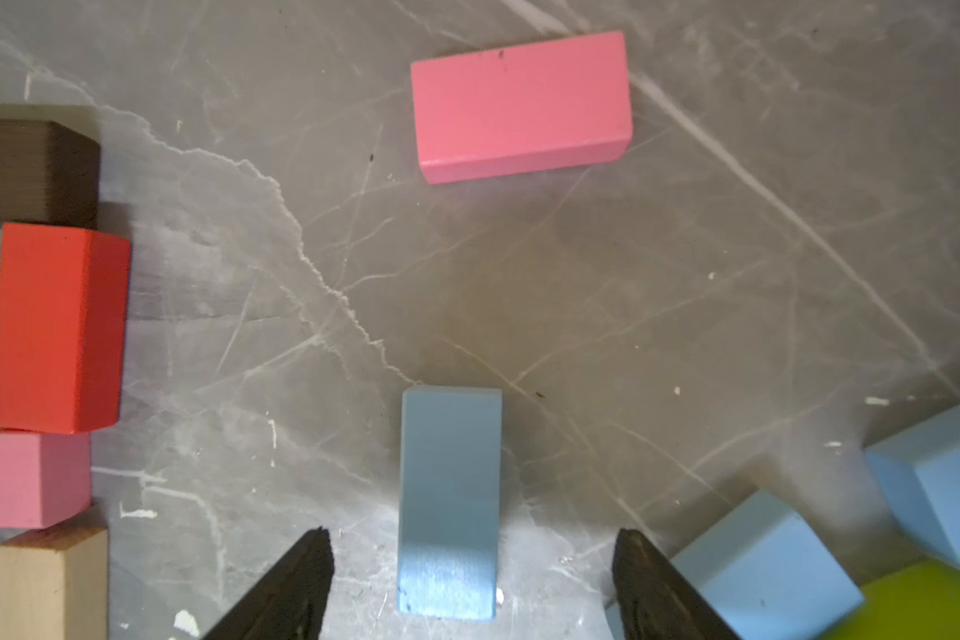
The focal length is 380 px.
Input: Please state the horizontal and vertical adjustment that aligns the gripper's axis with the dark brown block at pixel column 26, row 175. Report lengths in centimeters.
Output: left by 13.8 cm, then up by 7.5 cm
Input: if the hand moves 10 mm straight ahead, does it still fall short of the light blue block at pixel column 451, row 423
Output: yes
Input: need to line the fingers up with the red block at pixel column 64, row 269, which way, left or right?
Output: left
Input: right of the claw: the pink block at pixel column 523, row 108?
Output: yes
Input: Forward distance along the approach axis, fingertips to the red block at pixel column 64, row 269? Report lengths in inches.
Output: 2.0 in
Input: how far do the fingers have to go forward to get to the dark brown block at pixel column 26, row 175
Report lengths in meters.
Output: 0.064 m
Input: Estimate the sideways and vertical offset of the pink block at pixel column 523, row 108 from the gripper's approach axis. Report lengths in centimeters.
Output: right by 1.6 cm, then up by 9.2 cm
